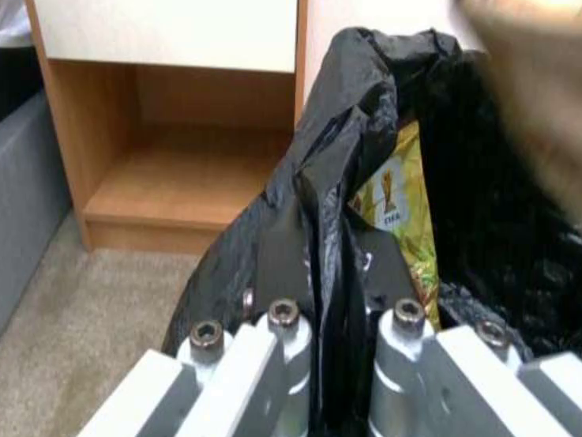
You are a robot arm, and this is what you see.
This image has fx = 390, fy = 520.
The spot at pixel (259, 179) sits 76.2 centimeters from the camera.
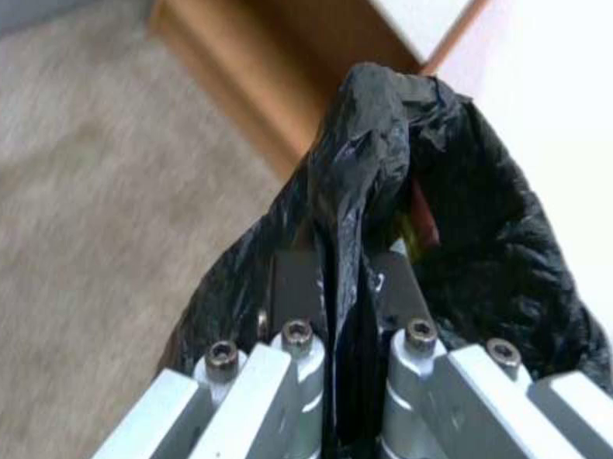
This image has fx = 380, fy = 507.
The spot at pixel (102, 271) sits 40.0 centimeters from the camera.
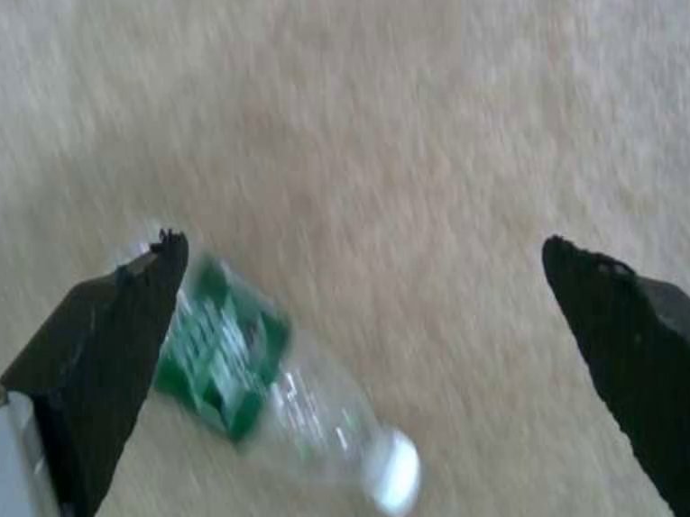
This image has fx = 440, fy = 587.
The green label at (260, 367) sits 22.3 centimeters from the camera.
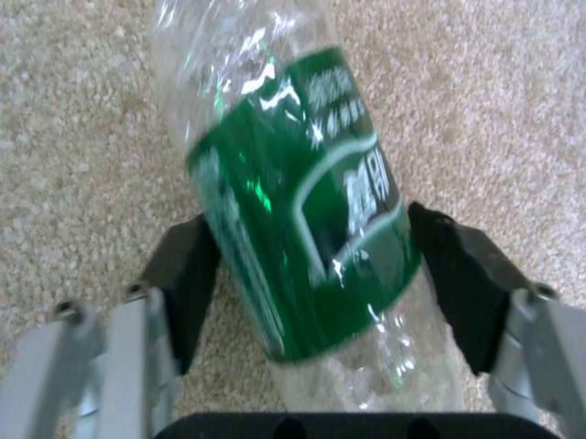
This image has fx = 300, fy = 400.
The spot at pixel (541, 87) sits 18.5 centimeters from the camera.
